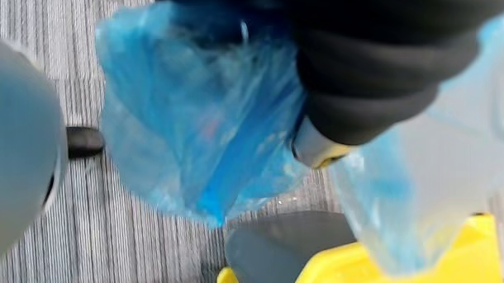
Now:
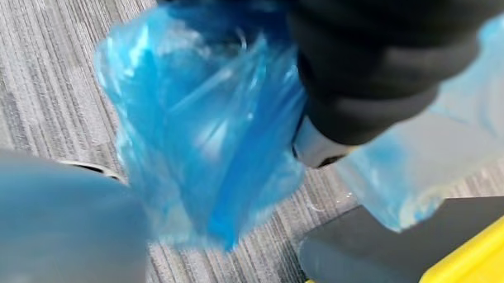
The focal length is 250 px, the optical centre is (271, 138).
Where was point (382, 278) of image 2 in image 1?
[285, 260]
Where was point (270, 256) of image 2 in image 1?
[198, 236]
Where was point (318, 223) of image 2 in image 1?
[255, 217]
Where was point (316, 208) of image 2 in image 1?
hidden
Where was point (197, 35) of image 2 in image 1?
moved
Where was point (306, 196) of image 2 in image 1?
hidden
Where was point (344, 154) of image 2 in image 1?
on the gripper
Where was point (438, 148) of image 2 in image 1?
hidden
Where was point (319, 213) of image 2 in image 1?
[258, 208]
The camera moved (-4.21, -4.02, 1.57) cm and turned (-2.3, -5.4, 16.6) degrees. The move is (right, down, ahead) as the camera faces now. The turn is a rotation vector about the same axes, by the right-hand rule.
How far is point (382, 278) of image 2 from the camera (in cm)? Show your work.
In image 1: (285, 260)
Lens distortion: small
Corrected for the turn = (285, 260) rotated by (2.3, 5.4, -16.6) degrees = (341, 237)
Shift in x = 341 - 382 = -41 px
Pixels from centre = 341 - 271 = 70 px
Depth = (focal length * move right - pixels from centre * move ahead) / shift = (250 * (-4.21) - 70 * 1.57) / (-41) = (-1052.5 - 109.9) / (-41) = -1162.4 / (-41) = 28.4 cm
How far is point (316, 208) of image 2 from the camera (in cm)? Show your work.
In image 1: hidden, so can't triangulate
Estimated depth: about 60.3 cm
